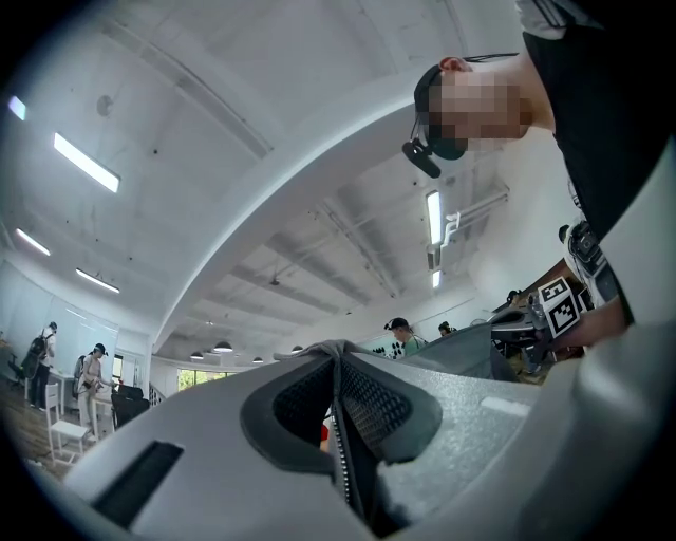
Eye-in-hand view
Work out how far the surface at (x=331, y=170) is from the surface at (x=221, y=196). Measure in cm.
About 203.9cm, straight-line.
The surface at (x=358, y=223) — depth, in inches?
Maybe 110.2in.
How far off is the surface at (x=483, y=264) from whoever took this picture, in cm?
The camera is 372.7cm from the surface at (x=483, y=264).
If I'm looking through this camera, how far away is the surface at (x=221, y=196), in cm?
185.7cm, roughly.
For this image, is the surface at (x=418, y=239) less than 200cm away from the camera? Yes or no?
No.
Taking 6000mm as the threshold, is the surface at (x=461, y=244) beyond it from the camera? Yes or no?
No.
